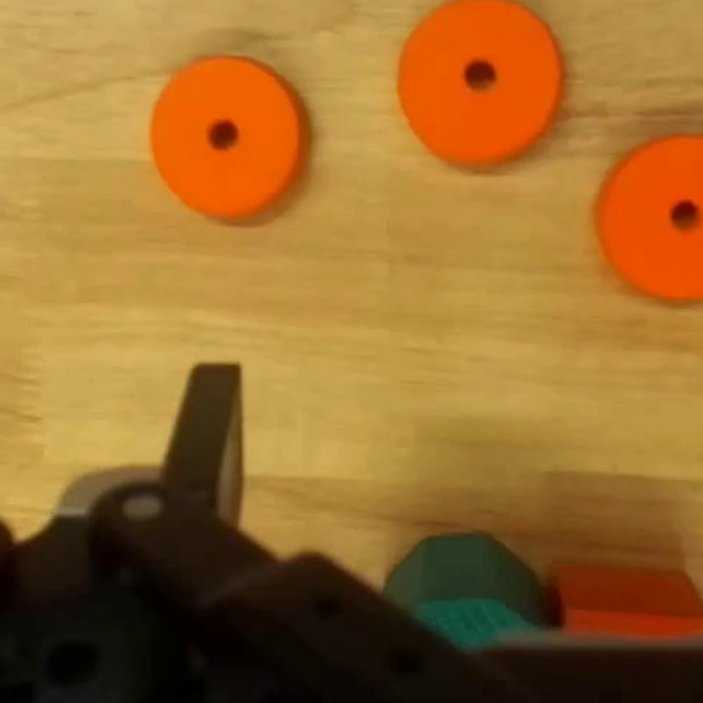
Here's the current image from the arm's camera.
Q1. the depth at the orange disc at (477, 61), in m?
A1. 0.238 metres

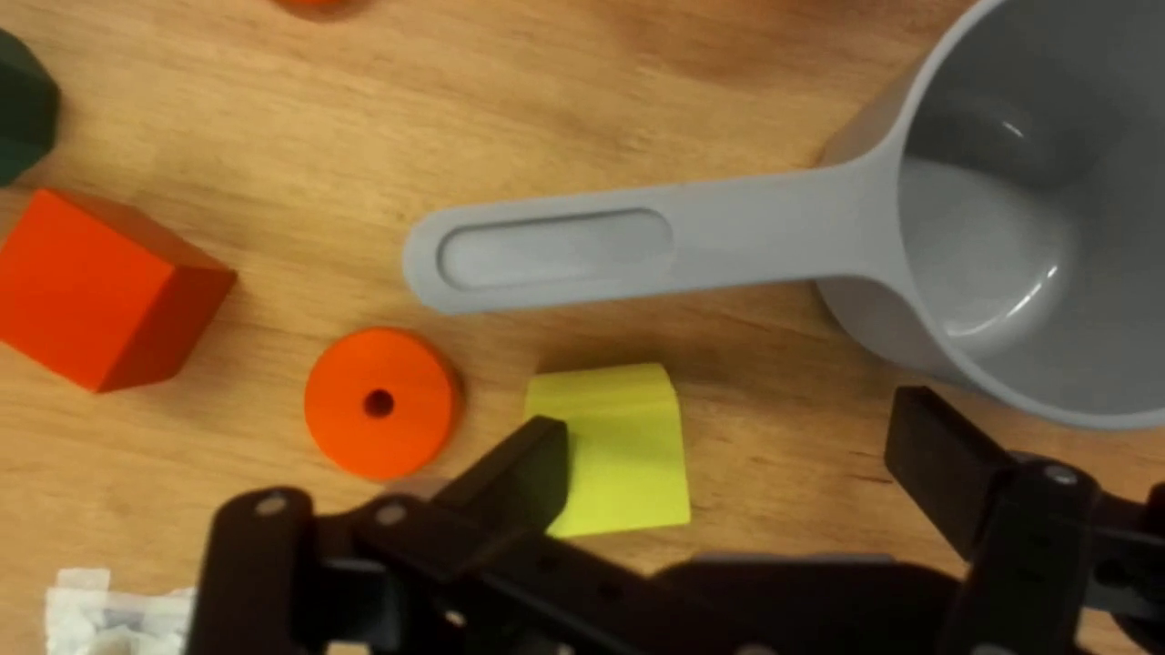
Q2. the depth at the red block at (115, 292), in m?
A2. 0.137 metres

